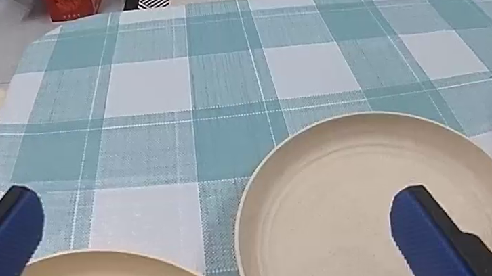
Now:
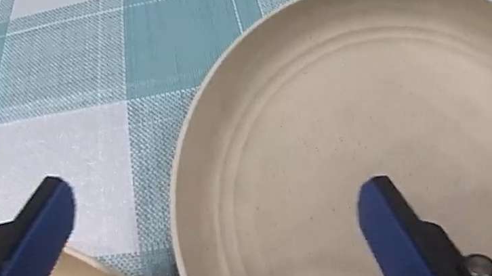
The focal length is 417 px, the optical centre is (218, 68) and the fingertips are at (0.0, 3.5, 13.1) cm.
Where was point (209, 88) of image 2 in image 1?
[257, 178]
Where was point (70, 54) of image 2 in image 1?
[154, 148]
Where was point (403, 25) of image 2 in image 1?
[381, 142]
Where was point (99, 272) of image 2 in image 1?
out of view
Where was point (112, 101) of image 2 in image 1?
[187, 181]
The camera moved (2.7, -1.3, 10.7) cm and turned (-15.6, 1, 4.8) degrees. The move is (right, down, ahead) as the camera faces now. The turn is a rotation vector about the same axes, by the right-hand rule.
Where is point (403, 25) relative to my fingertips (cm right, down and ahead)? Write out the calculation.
Match in image 1: (381, 142)
Lens distortion: too large to triangulate
Depth by eye ≈ 19.1 cm
Right of the camera ≈ 9.2 cm
Down from the camera ≈ -2.1 cm
Offset = (right, down, depth) − fingertips = (9.2, -2.1, 19.1) − (0.0, 3.5, 13.1) = (9.2, -5.6, 6.0) cm
Between the fingers? no
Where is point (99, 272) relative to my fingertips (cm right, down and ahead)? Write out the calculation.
Match in image 1: out of view, so can't triangulate
Depth by eye ≈ 12.1 cm
Right of the camera ≈ -3.9 cm
Down from the camera ≈ 6.7 cm
Offset = (right, down, depth) − fingertips = (-3.9, 6.7, 12.1) − (0.0, 3.5, 13.1) = (-3.9, 3.2, -1.0) cm
Between the fingers? no
